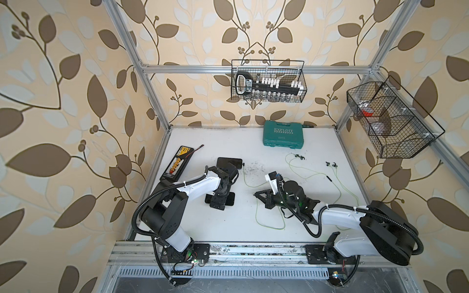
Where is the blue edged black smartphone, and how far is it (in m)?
(235, 162), 1.069 m
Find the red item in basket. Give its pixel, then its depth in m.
(367, 111), 0.824 m
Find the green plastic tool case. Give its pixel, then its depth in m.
(275, 133), 1.141 m
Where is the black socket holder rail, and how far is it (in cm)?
(244, 84), 86.0 cm
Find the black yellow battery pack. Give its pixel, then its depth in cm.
(172, 173), 95.8 cm
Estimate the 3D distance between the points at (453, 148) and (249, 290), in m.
0.862
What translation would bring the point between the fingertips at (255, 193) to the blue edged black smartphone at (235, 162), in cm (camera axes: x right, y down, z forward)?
-9.8, -12.1, 24.0
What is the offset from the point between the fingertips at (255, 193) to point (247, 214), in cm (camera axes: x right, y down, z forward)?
-3.6, 11.2, 4.0
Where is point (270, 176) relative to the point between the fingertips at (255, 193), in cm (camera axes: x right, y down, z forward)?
5.9, -9.2, -6.3
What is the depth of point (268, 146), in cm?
111.7
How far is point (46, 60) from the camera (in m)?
0.510
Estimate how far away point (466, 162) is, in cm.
55.4
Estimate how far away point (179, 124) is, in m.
1.269
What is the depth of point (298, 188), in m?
0.658
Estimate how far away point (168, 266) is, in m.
0.729
